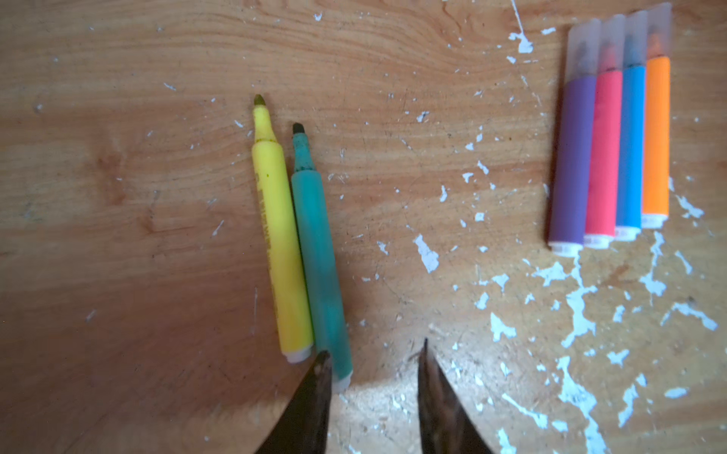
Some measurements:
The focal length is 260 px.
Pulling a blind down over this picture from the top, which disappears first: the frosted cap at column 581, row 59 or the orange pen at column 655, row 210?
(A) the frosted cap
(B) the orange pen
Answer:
(A) the frosted cap
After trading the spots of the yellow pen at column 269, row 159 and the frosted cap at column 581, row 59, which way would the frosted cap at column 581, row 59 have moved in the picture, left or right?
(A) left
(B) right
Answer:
(A) left
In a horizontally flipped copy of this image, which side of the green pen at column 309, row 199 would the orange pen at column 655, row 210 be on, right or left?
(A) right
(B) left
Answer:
(B) left
